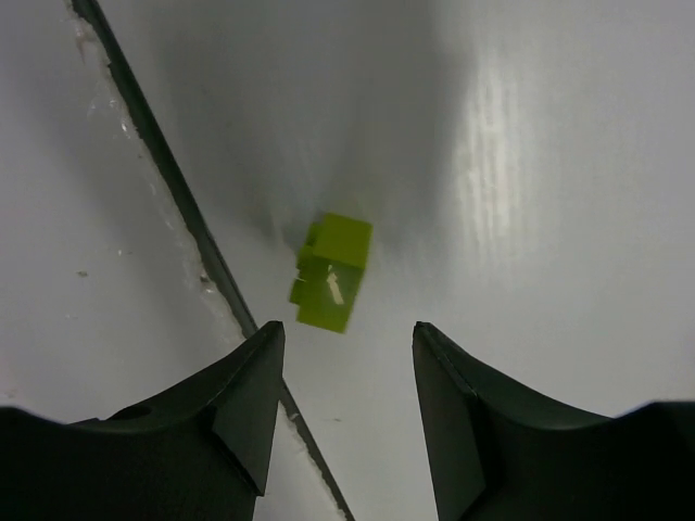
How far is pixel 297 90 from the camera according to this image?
144 millimetres

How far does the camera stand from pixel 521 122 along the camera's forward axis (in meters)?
0.143

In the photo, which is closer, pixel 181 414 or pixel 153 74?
pixel 181 414

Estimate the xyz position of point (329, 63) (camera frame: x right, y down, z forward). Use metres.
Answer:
(-0.008, -0.066, 0.138)

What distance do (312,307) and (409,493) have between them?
18.2cm

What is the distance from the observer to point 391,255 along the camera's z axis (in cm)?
17.6

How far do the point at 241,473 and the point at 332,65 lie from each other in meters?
0.121

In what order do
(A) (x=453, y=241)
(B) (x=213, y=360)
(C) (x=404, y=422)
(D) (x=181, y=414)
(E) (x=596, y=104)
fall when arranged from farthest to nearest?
(C) (x=404, y=422)
(B) (x=213, y=360)
(A) (x=453, y=241)
(E) (x=596, y=104)
(D) (x=181, y=414)

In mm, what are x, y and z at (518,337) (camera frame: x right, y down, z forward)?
(74, 32, 193)

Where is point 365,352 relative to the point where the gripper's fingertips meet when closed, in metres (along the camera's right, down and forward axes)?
(0.008, 0.020, 0.058)

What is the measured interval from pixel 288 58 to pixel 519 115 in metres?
0.079

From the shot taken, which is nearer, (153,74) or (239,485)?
(239,485)

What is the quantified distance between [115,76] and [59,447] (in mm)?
143

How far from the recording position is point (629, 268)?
169 millimetres

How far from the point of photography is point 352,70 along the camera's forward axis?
0.139 metres

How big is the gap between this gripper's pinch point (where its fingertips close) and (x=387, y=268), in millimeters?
40

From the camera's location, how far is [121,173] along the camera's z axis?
0.523 ft

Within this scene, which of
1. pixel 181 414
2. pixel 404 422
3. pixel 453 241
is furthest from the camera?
pixel 404 422

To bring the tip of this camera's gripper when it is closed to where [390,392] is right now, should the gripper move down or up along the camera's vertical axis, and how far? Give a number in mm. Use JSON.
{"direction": "down", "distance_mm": 44}

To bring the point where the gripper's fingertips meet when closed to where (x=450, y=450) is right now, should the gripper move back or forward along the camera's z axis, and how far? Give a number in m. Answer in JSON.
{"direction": "back", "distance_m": 0.056}

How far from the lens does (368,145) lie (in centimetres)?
15.2

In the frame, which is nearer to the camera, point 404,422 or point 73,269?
point 73,269

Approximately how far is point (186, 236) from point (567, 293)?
159mm

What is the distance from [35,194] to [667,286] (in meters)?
0.256

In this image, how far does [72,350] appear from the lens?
21.6 cm

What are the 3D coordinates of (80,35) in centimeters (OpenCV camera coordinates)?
(-8.8, -7.4, 13.5)

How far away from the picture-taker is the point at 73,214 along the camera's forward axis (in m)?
0.171
